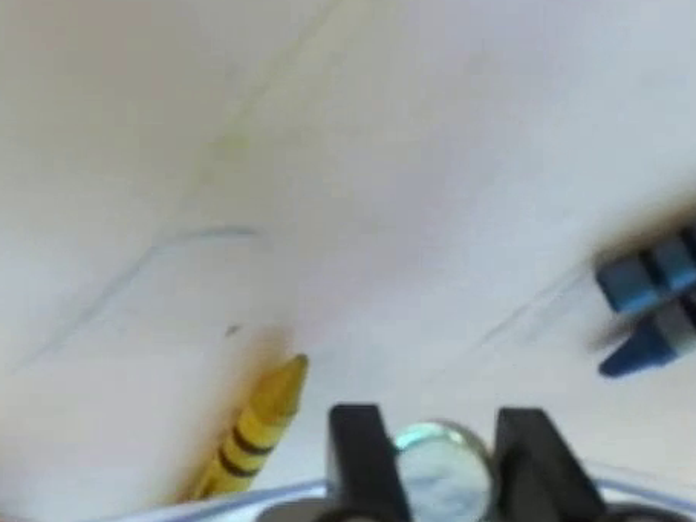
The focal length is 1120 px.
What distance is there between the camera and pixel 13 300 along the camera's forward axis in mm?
152

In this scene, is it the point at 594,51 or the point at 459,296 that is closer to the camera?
the point at 594,51

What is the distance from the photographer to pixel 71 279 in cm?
15.2

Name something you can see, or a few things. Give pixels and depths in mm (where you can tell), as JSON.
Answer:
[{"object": "glass gem", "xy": [444, 481]}, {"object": "short yellow crayon", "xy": [253, 429], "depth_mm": 179}]

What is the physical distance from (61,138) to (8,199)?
1.2cm

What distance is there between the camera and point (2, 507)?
0.188 m

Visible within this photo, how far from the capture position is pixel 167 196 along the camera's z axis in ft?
0.482

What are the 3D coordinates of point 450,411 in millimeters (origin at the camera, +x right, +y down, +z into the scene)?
(18, 27, 202)

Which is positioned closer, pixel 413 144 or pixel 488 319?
pixel 413 144

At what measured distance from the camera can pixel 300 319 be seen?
0.566 feet

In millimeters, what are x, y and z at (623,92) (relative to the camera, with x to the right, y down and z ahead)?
(36, -22, 156)

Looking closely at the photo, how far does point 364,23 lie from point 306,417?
7.9 centimetres

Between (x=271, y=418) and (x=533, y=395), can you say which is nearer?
(x=271, y=418)

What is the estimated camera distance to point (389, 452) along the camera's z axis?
0.149 m

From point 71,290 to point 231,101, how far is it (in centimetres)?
3.7

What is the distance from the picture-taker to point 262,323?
171 millimetres

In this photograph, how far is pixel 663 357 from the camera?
193mm
